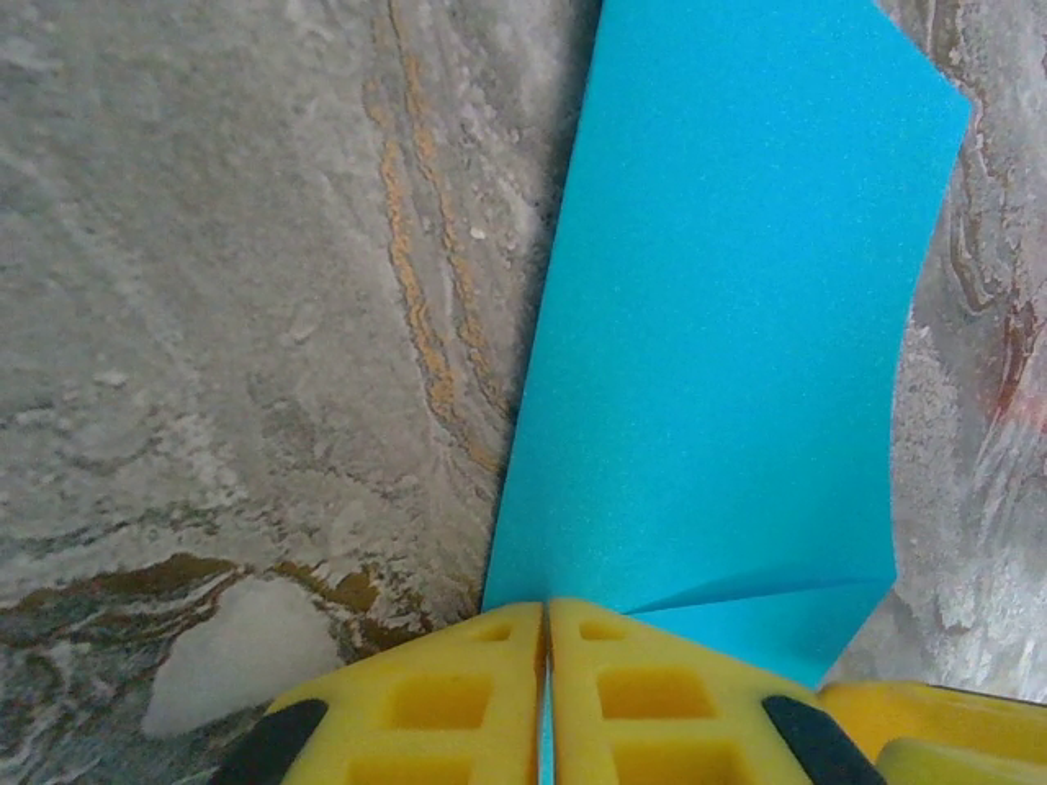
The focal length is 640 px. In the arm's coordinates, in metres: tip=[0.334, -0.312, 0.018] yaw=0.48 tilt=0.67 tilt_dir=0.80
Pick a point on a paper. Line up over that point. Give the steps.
Paper: pixel (736, 295)
Going straight down, the gripper lands at: (536, 631)
Error right in the picture ≈ 0.038 m
Error up in the picture ≈ 0.047 m
Picture right, in the arm's axes = (cos(yaw), sin(yaw)) = (cos(0.48), sin(0.48)) = (0.887, 0.462)
Picture up, in the arm's axes = (-sin(yaw), cos(yaw)) = (-0.462, 0.887)
Move = error right × picture right + error up × picture up = 0.038 × (0.887, 0.462) + 0.047 × (-0.462, 0.887) = (0.012, 0.059) m
Target = tip + move = (0.334, -0.312) + (0.012, 0.059) = (0.346, -0.253) m
Length of the move = √(0.012² + 0.059²) = 0.060 m
Lined up before moving (within 0.02 m)? 0.060 ≥ 0.02, so no
